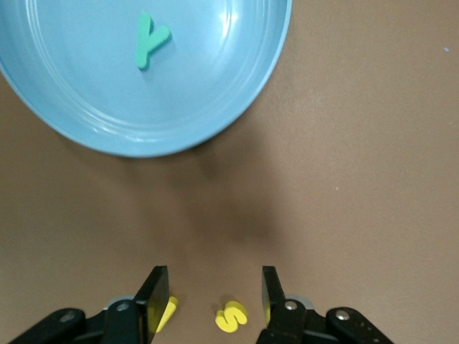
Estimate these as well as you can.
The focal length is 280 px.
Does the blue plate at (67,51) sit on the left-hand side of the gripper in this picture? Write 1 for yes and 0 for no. 1
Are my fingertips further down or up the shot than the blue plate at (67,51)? Down.
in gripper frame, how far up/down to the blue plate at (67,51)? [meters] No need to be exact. Up 0.15 meters.
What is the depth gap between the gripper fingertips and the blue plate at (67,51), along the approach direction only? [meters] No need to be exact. Roughly 0.04 meters.
